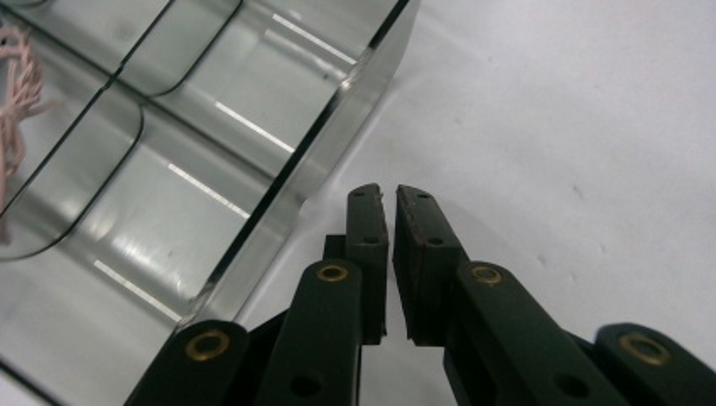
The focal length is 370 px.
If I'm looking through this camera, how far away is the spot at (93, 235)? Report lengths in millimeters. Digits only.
119

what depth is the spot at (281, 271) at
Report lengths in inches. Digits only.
4.7

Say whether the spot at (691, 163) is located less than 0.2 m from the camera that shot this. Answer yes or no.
Yes

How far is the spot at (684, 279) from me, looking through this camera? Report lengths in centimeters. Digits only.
12.0

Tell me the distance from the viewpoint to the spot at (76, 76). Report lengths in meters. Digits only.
0.126

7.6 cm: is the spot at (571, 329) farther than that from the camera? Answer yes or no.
Yes

